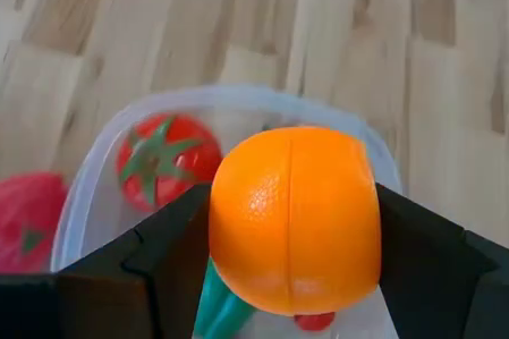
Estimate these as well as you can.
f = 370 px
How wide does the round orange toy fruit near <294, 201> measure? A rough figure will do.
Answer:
4 centimeters
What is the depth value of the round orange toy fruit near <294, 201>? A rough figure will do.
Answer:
9 centimeters
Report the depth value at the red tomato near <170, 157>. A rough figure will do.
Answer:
18 centimeters
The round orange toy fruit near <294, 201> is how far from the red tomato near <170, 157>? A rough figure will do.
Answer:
10 centimeters
